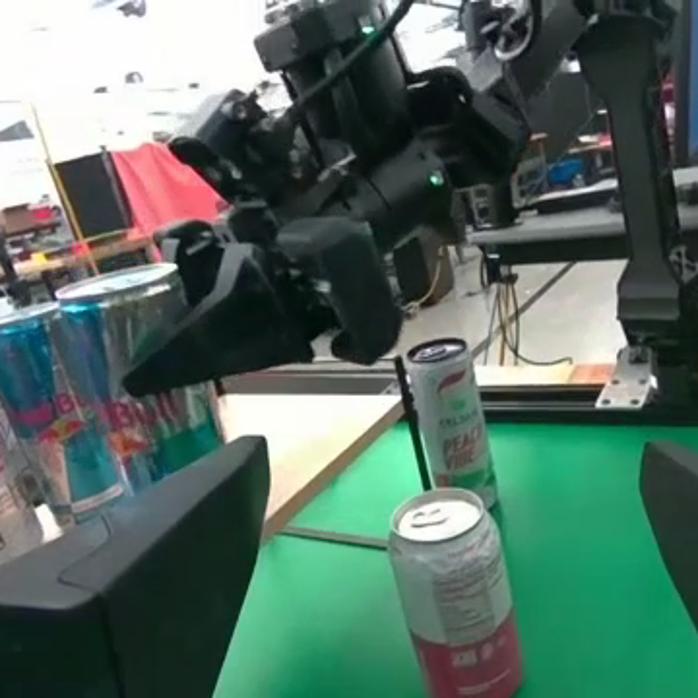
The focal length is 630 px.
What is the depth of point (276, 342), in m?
0.285
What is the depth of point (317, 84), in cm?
31.4
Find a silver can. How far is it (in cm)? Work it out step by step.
Position in the image: (446, 559)
Opposite edges: (404, 606), (509, 585)
Apparent size = sqrt((509 - 404)^2 + (606 - 585)^2) = 107 px
Actual size: about 6.1 cm
Depth = focal length * actual size / apparent size = 630 * 6.1 / 107 = 35.9 cm
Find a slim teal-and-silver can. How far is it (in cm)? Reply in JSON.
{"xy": [163, 427], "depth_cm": 28.6}
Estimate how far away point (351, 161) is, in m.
0.332
